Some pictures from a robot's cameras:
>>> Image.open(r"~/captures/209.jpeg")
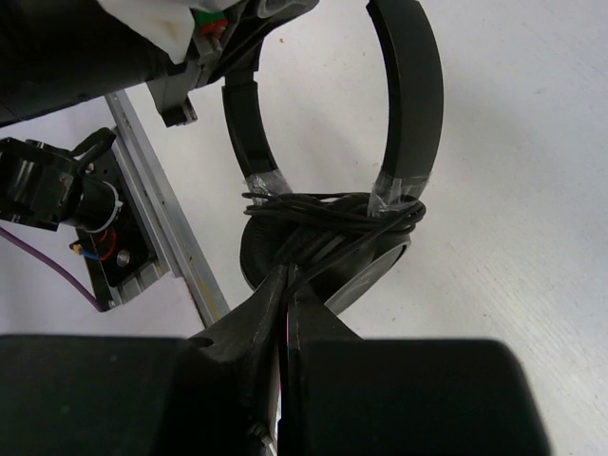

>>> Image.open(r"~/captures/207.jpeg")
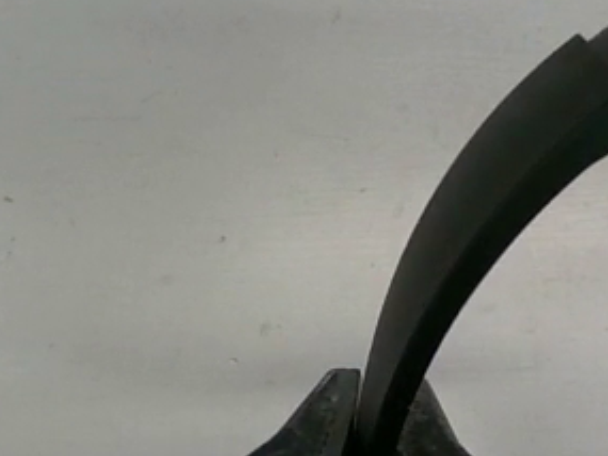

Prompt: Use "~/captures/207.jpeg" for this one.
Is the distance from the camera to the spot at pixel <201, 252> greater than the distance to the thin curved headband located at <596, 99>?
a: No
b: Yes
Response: b

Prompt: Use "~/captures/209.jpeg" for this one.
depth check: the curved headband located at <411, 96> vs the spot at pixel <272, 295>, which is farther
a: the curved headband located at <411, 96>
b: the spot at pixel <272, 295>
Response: a

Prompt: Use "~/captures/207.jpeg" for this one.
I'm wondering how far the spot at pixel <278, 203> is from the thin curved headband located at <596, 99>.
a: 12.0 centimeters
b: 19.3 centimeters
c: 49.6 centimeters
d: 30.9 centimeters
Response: d

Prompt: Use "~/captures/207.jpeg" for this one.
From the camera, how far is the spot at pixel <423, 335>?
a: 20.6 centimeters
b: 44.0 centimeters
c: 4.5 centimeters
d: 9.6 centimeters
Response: d

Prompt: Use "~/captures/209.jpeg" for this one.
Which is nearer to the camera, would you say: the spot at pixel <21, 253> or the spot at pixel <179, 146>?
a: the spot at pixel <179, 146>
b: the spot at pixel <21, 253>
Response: a

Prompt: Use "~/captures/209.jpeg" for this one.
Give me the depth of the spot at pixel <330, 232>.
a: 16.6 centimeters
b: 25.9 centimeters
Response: a

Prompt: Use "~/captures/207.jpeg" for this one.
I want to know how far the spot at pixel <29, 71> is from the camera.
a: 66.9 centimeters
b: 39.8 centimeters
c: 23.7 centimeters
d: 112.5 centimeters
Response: b

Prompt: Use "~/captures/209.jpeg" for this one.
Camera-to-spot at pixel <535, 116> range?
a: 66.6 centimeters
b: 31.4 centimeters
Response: b

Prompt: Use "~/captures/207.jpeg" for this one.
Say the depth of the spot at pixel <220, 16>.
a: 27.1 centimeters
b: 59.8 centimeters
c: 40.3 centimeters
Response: c

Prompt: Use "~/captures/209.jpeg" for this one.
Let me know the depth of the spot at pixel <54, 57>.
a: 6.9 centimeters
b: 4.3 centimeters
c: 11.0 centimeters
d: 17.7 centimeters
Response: c

